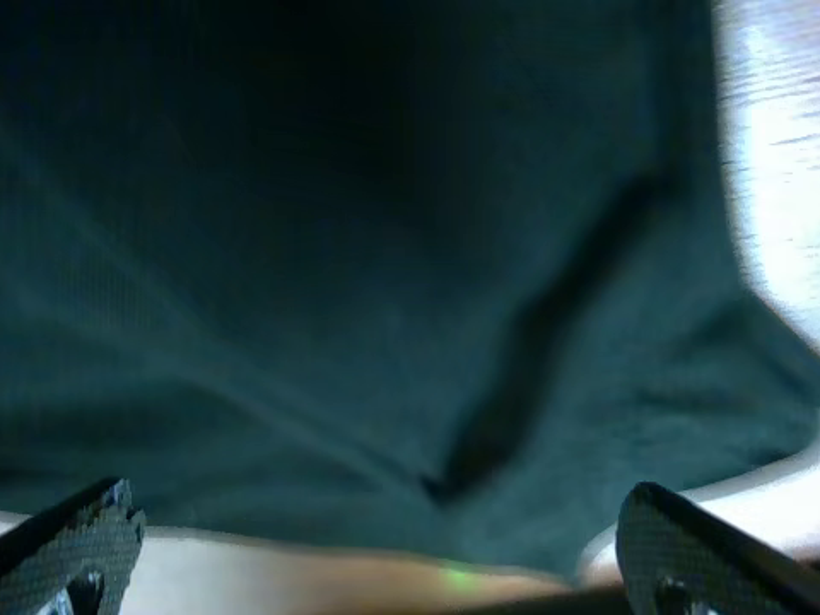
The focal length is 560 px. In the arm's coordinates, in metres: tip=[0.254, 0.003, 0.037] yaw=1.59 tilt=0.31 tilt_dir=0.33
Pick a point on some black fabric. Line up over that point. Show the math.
Black fabric: at (289, 263)
Where the gripper would land: (358, 325)
Offset right in the picture: about -0.014 m
Offset up in the picture: about 0.018 m
Picture right, in the arm's axes = (cos(yaw), sin(yaw)) = (cos(1.59), sin(1.59)) = (-0.019, 1.000)
Picture up, in the arm's axes = (-sin(yaw), cos(yaw)) = (-1.000, -0.019)
Move = offset right * picture right + offset up * picture up = -0.014 * (-0.019, 1.000) + 0.018 * (-1.000, -0.019) = (-0.018, -0.014) m
Target = tip + move = (0.254, 0.003) + (-0.018, -0.014) = (0.236, -0.011) m
Length of the move = sqrt((-0.018)^2 + (-0.014)^2) = 0.023 m
Lined up to begin with (within 0.02 m)? 0.023 >= 0.02, so no
